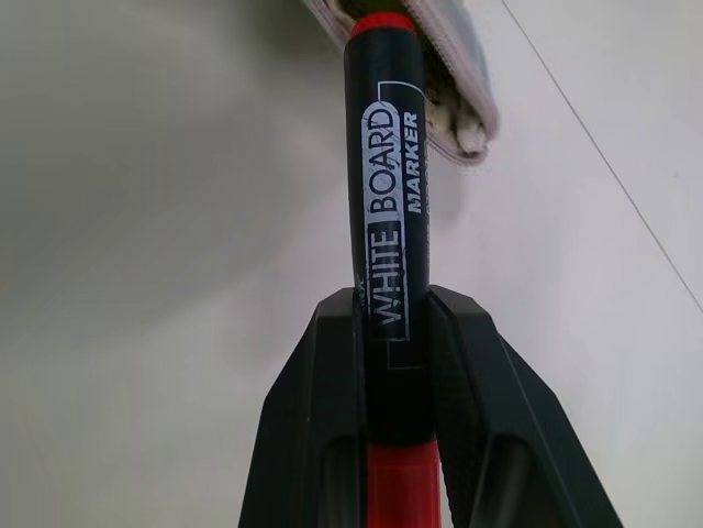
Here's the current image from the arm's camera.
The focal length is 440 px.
Give me the depth of point (421, 512).
roughly 84 millimeters

Give me the depth of the red marker at pixel (387, 253).
roughly 87 millimeters

Give me the depth of point (354, 217).
roughly 91 millimeters

